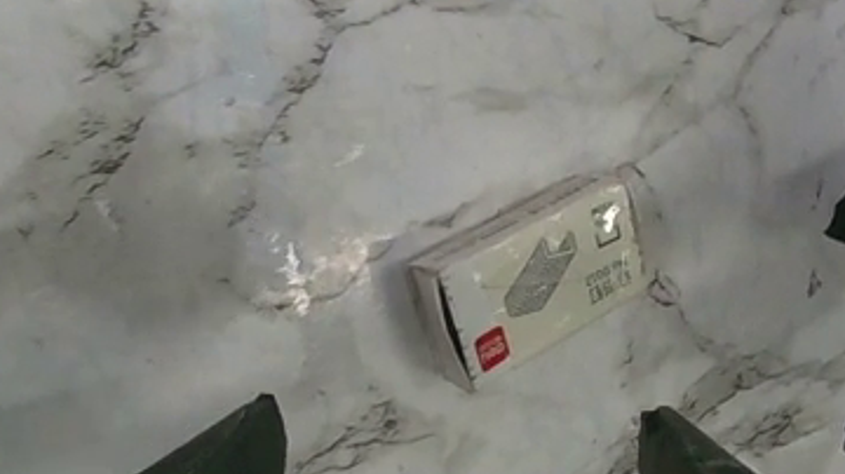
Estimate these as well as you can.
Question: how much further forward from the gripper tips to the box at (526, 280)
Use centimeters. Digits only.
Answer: 5.8

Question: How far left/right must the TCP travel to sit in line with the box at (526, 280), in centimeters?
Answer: 1.3 right

